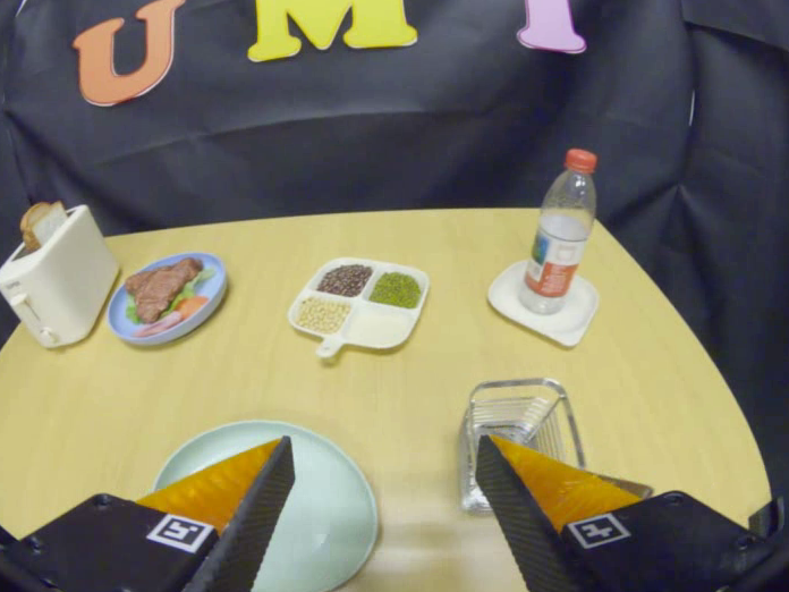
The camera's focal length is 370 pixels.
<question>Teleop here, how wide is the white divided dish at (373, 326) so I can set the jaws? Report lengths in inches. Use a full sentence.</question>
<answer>The span of the white divided dish at (373, 326) from edge to edge is 6.9in.</answer>
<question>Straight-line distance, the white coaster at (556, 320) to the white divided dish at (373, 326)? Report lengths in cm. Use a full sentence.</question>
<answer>The Euclidean distance from the white coaster at (556, 320) to the white divided dish at (373, 326) measures 22.7cm.</answer>
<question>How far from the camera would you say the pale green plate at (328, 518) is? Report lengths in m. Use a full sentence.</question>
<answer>Relative to the camera, the pale green plate at (328, 518) sits at a depth of 0.233m.</answer>
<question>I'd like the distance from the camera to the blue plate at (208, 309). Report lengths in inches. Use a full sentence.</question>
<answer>The camera sees the blue plate at (208, 309) at a depth of 16.9in.</answer>
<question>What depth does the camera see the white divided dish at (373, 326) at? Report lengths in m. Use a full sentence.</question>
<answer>Seen from the camera, the white divided dish at (373, 326) lies at a depth of 0.424m.</answer>
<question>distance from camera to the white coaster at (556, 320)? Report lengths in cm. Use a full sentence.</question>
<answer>The distance between the lens and the white coaster at (556, 320) is 42.6cm.</answer>
